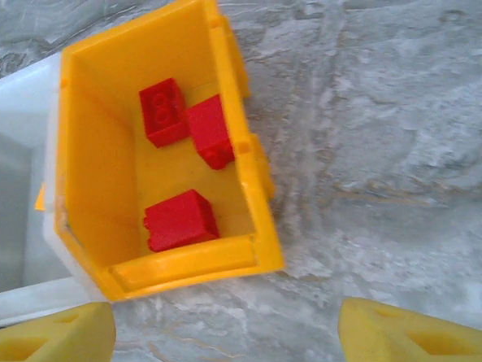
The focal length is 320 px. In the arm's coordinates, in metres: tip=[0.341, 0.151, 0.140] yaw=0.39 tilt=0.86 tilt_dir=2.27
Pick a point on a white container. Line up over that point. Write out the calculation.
White container: at (16, 281)
Where the gripper would land: (292, 314)
Gap right in the picture: about -0.222 m
Gap up in the picture: about 0.030 m
Picture right, in the arm's axes = (cos(yaw), sin(yaw)) = (cos(0.39), sin(0.39)) = (0.925, 0.380)
Picture up, in the arm's axes = (-sin(yaw), cos(yaw)) = (-0.380, 0.925)
Move = gap right * picture right + gap up * picture up = -0.222 * (0.925, 0.380) + 0.030 * (-0.380, 0.925) = (-0.217, -0.057) m
New position = tip + move = (0.341, 0.151) + (-0.217, -0.057) = (0.124, 0.094) m
Distance to move = sqrt((-0.217)^2 + (-0.057)^2) = 0.224 m
Already lined up (within 0.02 m)? 0.224 >= 0.02, so no
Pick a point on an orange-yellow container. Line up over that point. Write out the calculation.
Orange-yellow container: at (112, 174)
Where the gripper would land: (292, 314)
Gap right in the picture: about -0.116 m
Gap up in the picture: about 0.100 m
Picture right, in the arm's axes = (cos(yaw), sin(yaw)) = (cos(0.39), sin(0.39)) = (0.925, 0.380)
Picture up, in the arm's axes = (-sin(yaw), cos(yaw)) = (-0.380, 0.925)
Move = gap right * picture right + gap up * picture up = -0.116 * (0.925, 0.380) + 0.100 * (-0.380, 0.925) = (-0.145, 0.048) m
New position = tip + move = (0.341, 0.151) + (-0.145, 0.048) = (0.196, 0.199) m
Distance to move = sqrt((-0.145)^2 + 0.048^2) = 0.153 m
Already lined up (within 0.02 m)? 0.153 >= 0.02, so no
